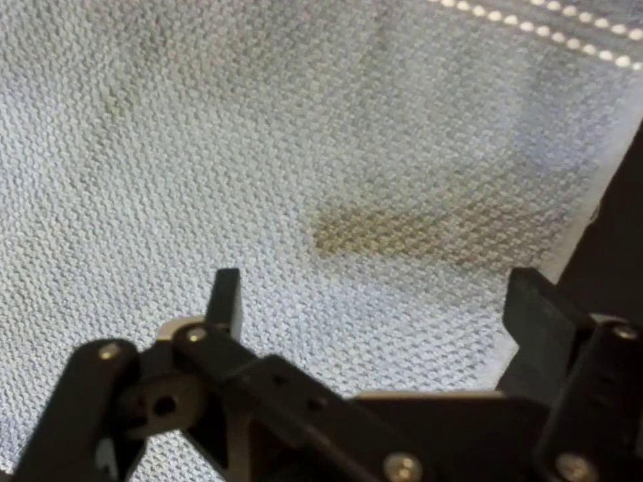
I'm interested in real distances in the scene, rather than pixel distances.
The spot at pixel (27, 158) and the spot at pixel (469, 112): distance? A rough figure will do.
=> 19 cm
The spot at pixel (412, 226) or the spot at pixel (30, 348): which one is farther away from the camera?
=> the spot at pixel (30, 348)
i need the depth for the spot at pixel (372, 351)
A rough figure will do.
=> 21 cm
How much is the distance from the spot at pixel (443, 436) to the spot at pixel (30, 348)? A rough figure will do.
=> 23 cm
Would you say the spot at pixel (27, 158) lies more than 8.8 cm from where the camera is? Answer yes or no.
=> yes
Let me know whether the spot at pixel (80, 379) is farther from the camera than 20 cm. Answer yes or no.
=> no
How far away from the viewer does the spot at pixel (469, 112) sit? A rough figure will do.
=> 19 cm
